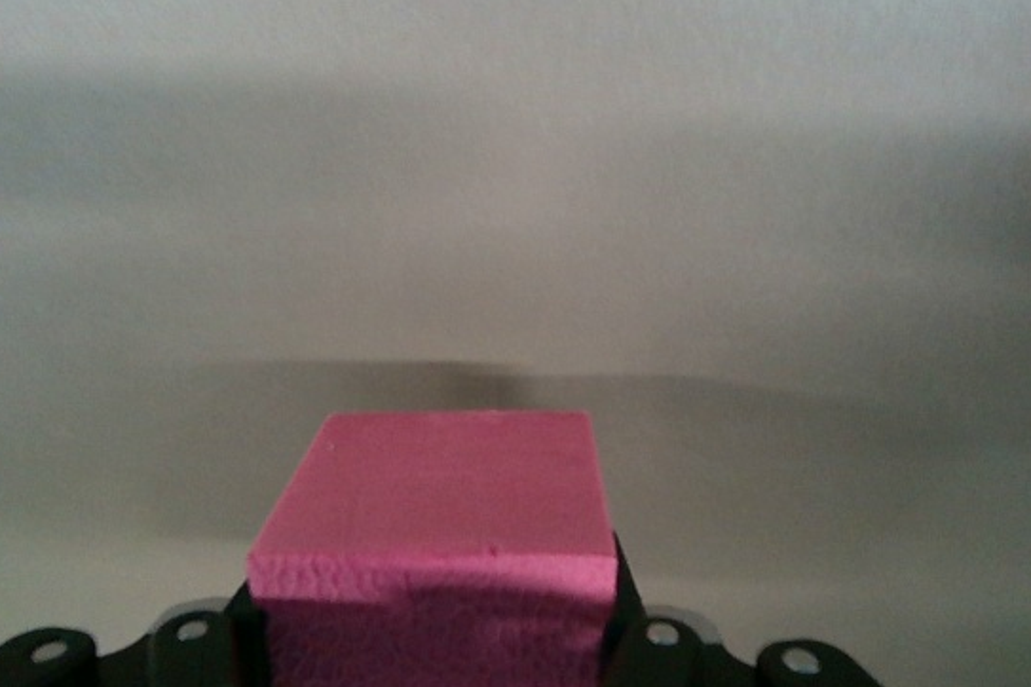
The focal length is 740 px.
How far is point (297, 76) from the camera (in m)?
0.18
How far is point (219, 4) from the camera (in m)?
0.18
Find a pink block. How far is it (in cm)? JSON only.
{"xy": [433, 557], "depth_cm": 11.6}
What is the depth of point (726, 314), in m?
0.20
